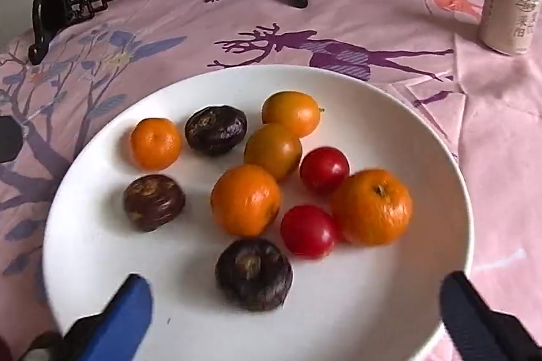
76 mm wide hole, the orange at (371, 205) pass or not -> yes
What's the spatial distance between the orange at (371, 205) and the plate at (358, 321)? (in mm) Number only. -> 62
